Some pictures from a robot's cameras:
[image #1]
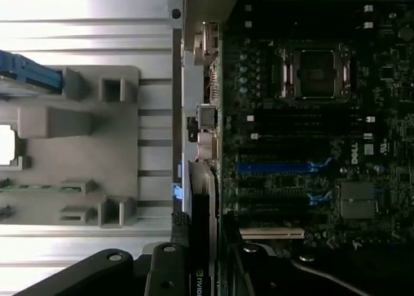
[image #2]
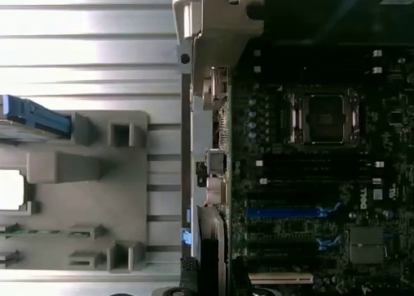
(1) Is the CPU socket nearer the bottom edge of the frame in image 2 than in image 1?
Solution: yes
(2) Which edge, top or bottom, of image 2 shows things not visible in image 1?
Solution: top
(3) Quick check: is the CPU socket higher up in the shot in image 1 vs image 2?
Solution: yes
